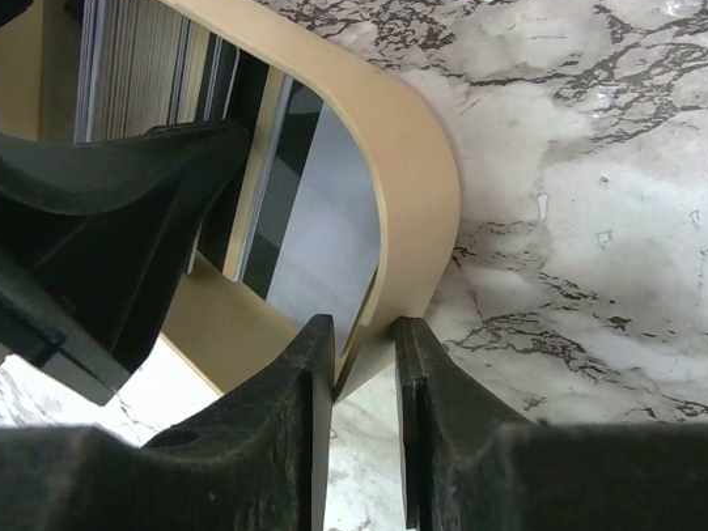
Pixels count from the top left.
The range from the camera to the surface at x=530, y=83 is 13.6 centimetres.
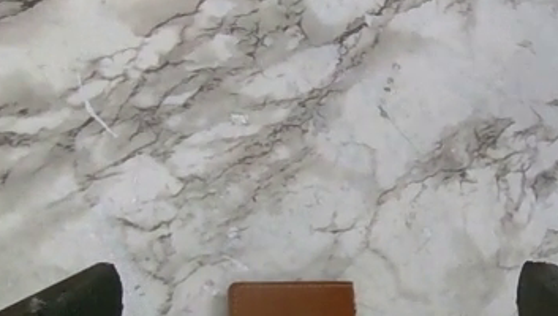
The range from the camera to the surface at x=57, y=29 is 39.0 centimetres.
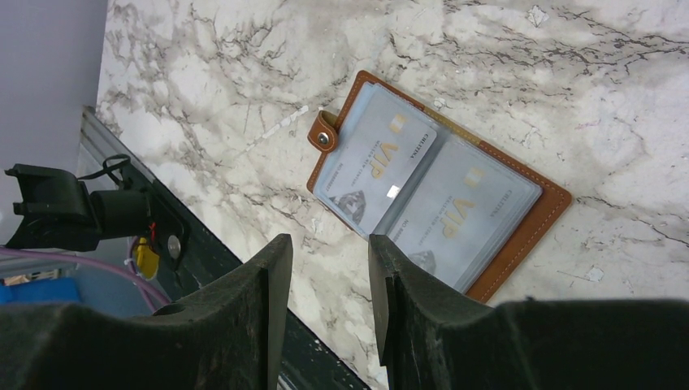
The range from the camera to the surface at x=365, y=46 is 25.8 centimetres.
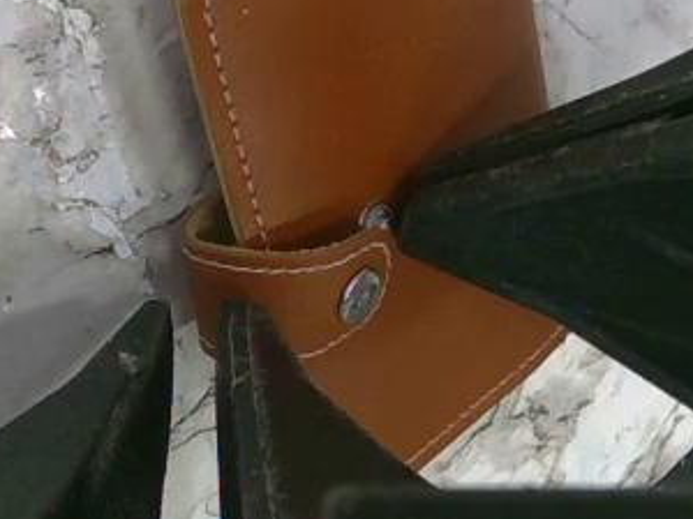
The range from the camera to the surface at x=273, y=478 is 8.2 centimetres.
